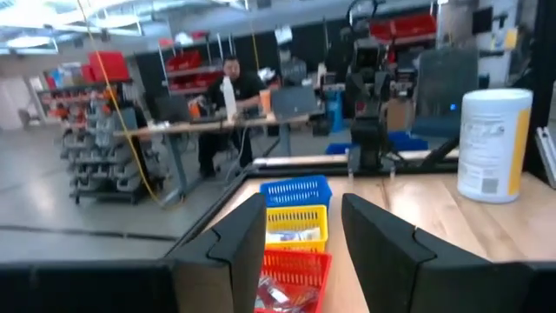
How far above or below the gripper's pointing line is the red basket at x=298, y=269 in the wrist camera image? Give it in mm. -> down: 240 millimetres
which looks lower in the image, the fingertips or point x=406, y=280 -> point x=406, y=280
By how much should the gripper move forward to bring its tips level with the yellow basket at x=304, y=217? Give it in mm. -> 377 millimetres
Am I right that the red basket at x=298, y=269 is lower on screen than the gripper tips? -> yes
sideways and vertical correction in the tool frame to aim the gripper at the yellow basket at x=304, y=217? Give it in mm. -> right: 35 millimetres, down: 237 millimetres
